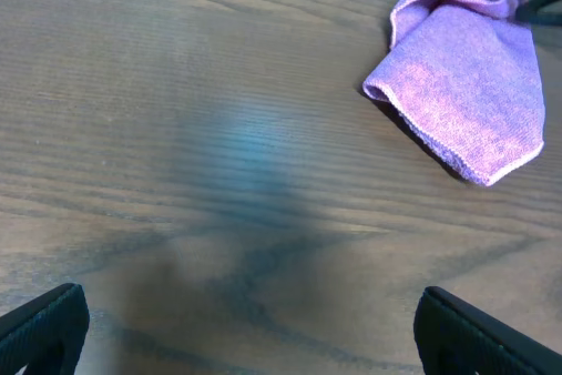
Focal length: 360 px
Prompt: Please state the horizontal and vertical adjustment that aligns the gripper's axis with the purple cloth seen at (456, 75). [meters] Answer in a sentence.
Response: You'd move 0.153m right and 0.023m up.

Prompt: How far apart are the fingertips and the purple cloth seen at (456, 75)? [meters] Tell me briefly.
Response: Distance from the fingertips to the purple cloth: 0.250m.

